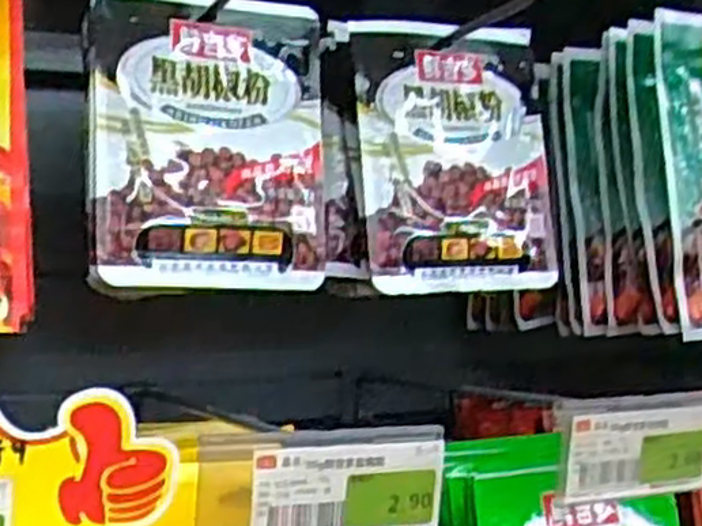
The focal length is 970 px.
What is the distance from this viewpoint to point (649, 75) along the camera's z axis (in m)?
0.59

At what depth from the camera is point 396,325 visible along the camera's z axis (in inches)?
30.29

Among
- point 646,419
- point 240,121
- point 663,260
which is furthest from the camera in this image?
point 663,260

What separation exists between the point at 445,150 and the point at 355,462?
24.2 centimetres

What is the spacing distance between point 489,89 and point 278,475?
30.6 cm

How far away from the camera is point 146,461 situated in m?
0.35

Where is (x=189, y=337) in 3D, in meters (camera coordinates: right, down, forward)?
(-0.117, 0.055, 0.708)

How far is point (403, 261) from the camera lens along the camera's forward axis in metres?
0.55

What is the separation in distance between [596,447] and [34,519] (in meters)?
0.24

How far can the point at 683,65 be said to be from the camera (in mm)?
596

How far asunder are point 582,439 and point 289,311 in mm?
344

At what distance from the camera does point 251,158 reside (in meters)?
0.52

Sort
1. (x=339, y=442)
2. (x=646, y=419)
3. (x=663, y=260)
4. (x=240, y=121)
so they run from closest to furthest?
(x=339, y=442), (x=646, y=419), (x=240, y=121), (x=663, y=260)

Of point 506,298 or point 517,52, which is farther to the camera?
point 506,298

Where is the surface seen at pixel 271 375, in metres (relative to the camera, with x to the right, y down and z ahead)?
(-0.061, 0.086, 0.742)

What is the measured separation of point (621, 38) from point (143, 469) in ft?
1.37

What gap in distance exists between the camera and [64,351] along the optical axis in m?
0.69

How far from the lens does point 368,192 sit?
1.805 feet

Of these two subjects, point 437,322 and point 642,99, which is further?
point 437,322

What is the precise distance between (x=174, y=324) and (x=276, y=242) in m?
0.21

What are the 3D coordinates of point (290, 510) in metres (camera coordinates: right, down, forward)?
(-0.023, 0.096, 0.377)

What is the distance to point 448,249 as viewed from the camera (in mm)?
563

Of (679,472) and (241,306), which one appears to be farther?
(241,306)
